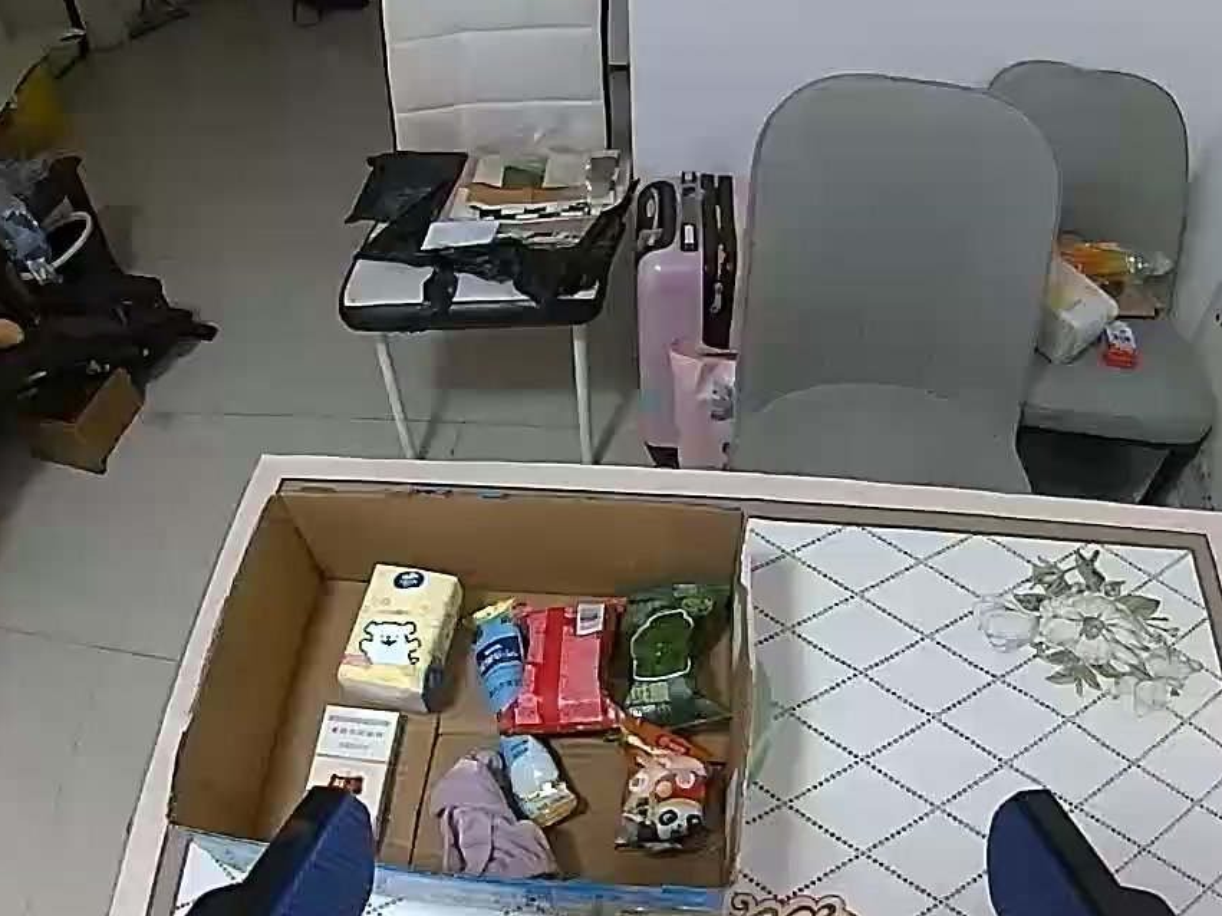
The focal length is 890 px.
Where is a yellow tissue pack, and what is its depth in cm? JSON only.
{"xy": [392, 664], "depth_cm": 57.9}
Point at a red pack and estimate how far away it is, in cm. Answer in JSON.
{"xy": [567, 645], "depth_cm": 59.2}
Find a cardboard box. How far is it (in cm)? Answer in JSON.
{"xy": [73, 437], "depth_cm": 163.2}
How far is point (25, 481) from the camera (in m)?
1.681
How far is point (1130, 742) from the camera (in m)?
0.603
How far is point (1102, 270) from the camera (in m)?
1.298
